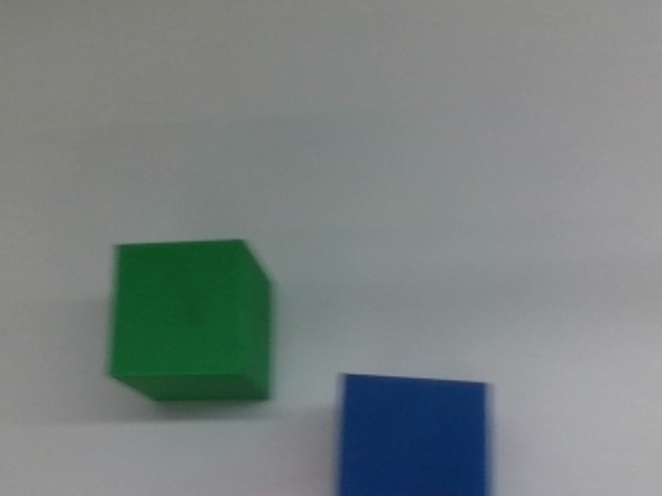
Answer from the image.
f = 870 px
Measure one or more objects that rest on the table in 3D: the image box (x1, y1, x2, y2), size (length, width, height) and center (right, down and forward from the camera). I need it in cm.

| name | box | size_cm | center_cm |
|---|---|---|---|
| green cube | [110, 239, 272, 401] | [5.5, 5.4, 5.1] | [-5.0, 3.2, 33.9] |

